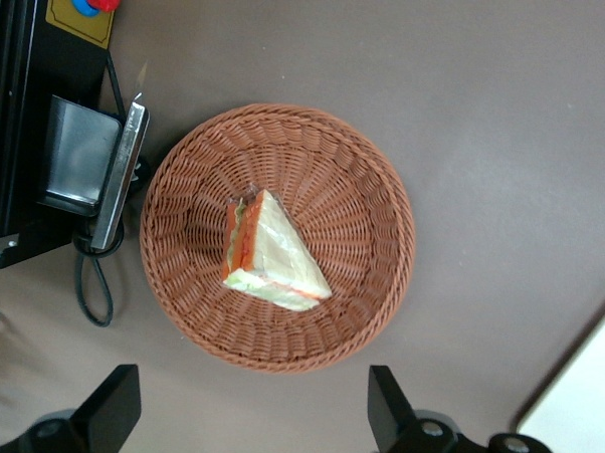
TCP correction for the basket at [342, 193]: right by 7.5 cm, up by 6.5 cm
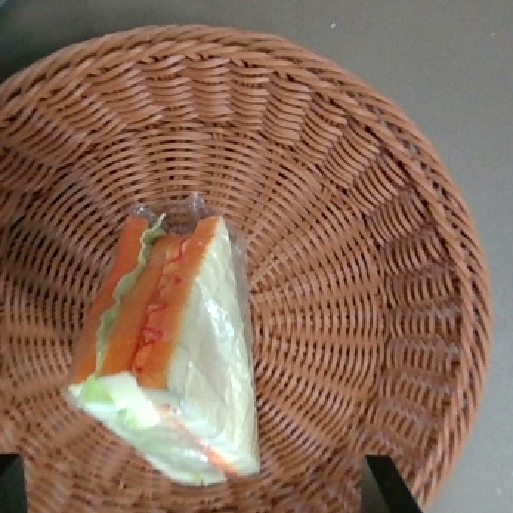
TCP correction for the basket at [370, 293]: right by 8.4 cm, up by 2.1 cm
